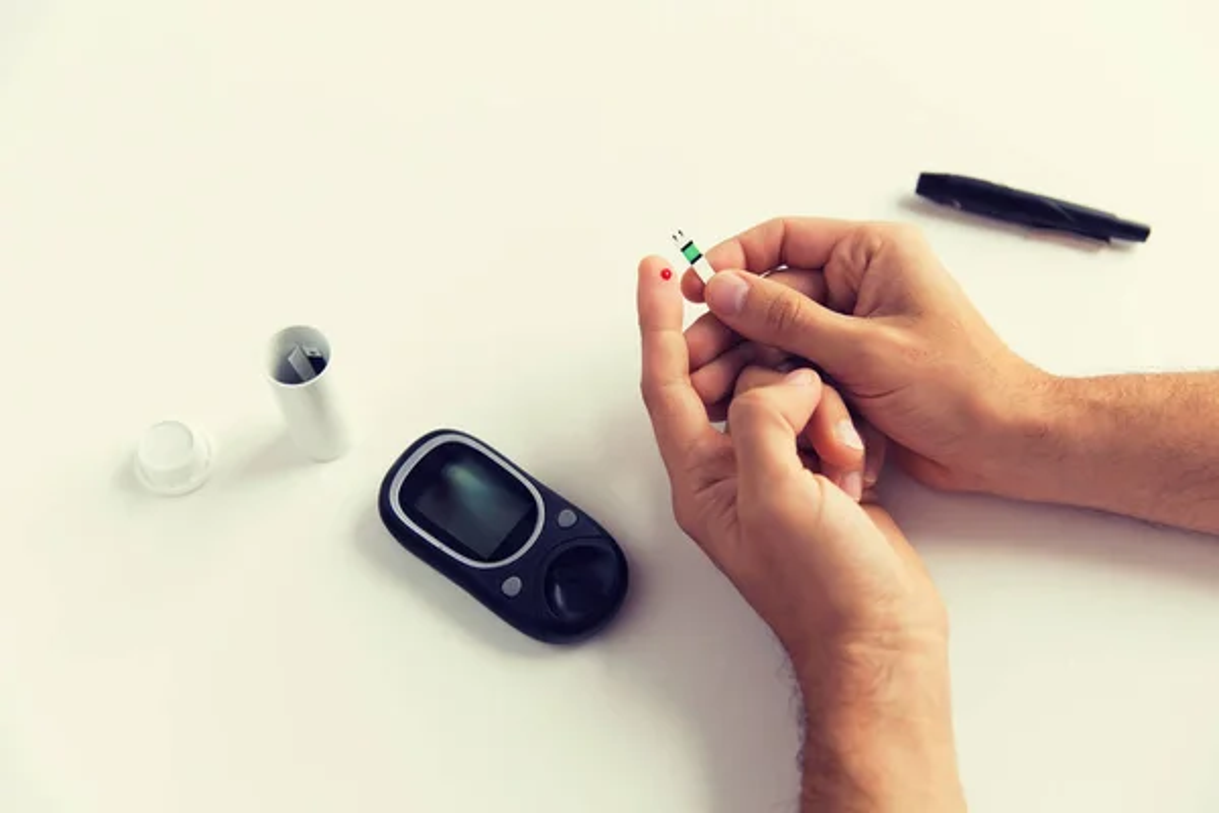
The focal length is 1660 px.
Query: Distance of the white cap at x=173, y=458 from the lens in metres? A rough figure will do.
Result: 0.64 m.
Query: What's the 3D distance the white plastic container at x=307, y=391 to the white cap at x=173, y=458 in metres? A rough figure will do.
Result: 0.07 m.
Query: Depth of the black plastic object at x=504, y=537 from the viewer in metres? A rough figure will do.
Result: 0.63 m.
